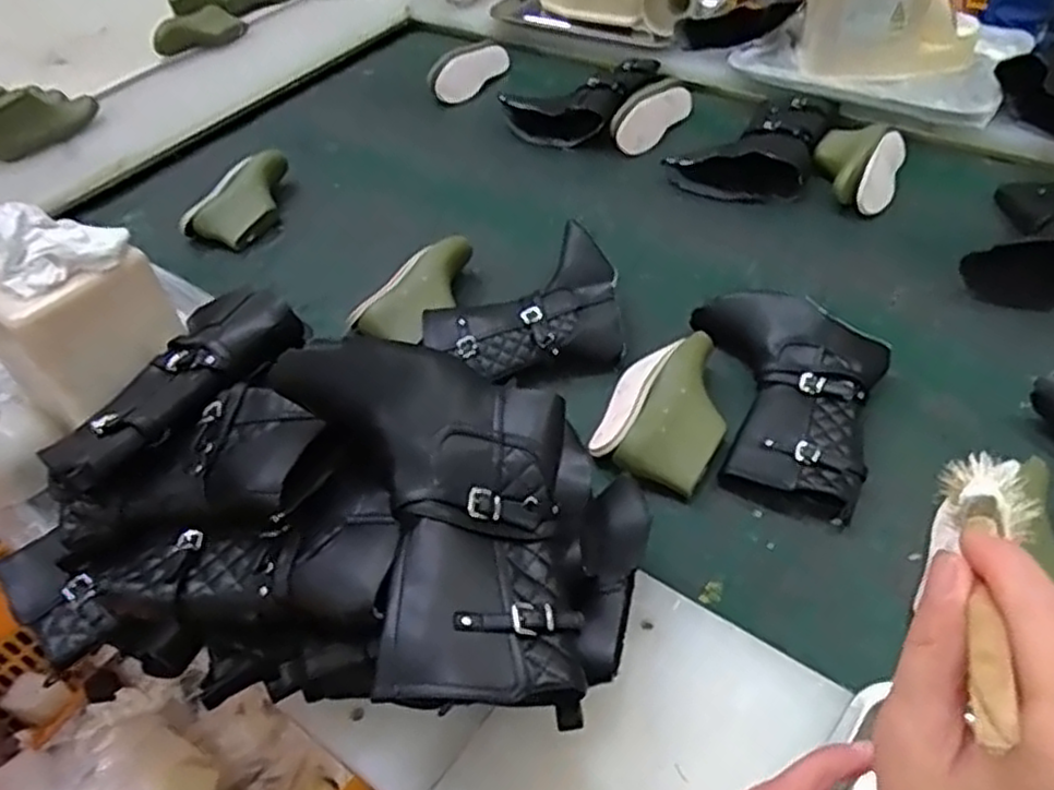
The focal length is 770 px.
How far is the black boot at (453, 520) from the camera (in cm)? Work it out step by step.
Opposite edges: (425, 348), (425, 705)
Real size ≈ 23.8 cm
Size in the image = 705 - 348 = 357 px
Distance = focal length × real size / size in the image = 770 × 23.8 / 357 = 51.3 cm
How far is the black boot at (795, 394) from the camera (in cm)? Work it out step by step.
Opposite edges: (789, 294), (789, 510)
Real size ≈ 22.0 cm
Size in the image = 510 - 294 = 216 px
Distance = focal length × real size / size in the image = 770 × 22.0 / 216 = 78.4 cm
